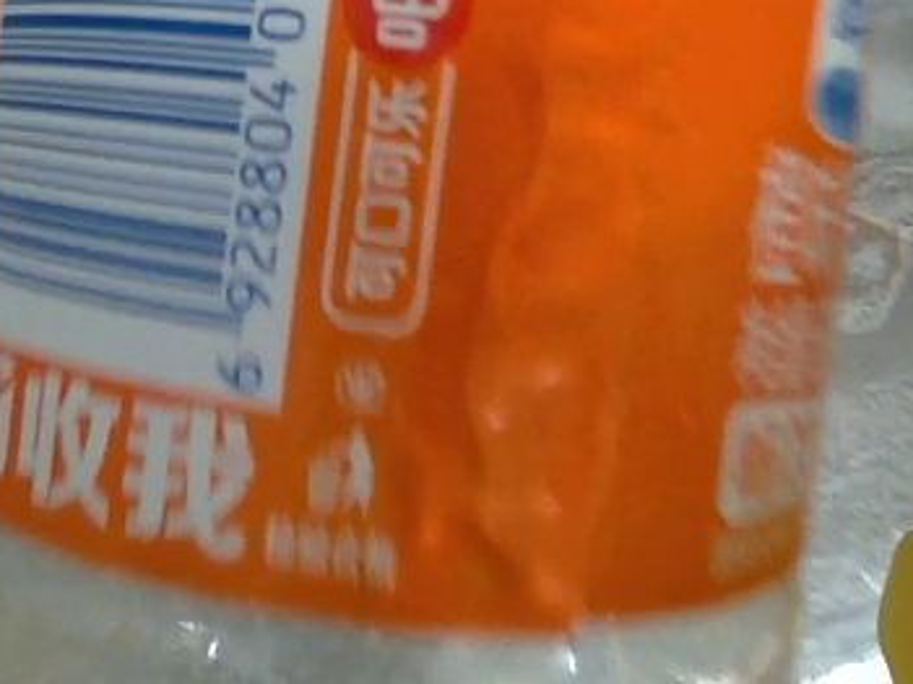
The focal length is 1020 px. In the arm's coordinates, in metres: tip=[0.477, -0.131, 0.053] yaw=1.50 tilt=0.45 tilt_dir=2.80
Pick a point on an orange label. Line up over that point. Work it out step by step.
Orange label: pixel (407, 157)
Going straight down, the gripper lands at: (380, 590)
Error right in the picture: about -0.004 m
Error up in the picture: about 0.039 m
Picture right, in the arm's axes = (cos(yaw), sin(yaw)) = (cos(1.50), sin(1.50)) = (0.071, 0.997)
Picture up, in the arm's axes = (-sin(yaw), cos(yaw)) = (-0.997, 0.071)
Move = error right * picture right + error up * picture up = -0.004 * (0.071, 0.997) + 0.039 * (-0.997, 0.071) = (-0.039, -0.001) m
Goal = tip + move = (0.477, -0.131) + (-0.039, -0.001) = (0.438, -0.132) m
Distance to move = sqrt((-0.039)^2 + (-0.001)^2) = 0.039 m
Already lined up (within 0.02 m)? 0.039 >= 0.02, so no
